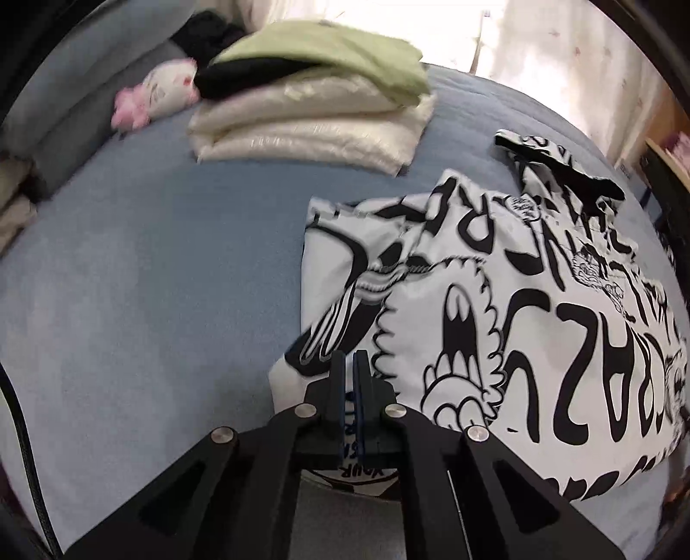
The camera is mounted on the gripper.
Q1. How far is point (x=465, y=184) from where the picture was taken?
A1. Around 0.226 m.

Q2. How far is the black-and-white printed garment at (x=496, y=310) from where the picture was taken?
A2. Around 0.160 m.

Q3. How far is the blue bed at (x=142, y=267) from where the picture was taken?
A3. Around 0.168 m.

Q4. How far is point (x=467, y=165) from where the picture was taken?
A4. Around 0.277 m.

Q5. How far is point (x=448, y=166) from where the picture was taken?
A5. Around 0.268 m.

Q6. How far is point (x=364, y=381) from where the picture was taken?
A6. Around 0.098 m.

